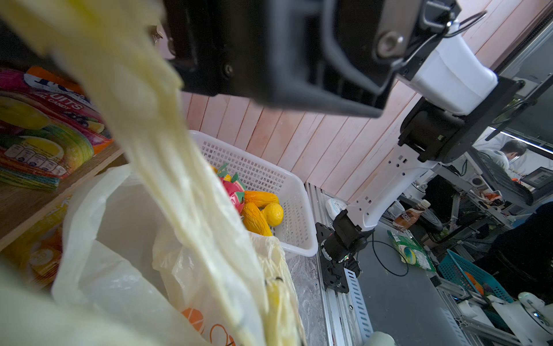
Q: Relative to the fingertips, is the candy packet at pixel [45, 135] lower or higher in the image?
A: Higher
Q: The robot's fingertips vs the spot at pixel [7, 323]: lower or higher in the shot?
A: Higher
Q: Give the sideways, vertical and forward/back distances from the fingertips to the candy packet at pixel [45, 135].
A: Left by 21.8 centimeters; up by 3.9 centimeters; forward by 12.9 centimeters
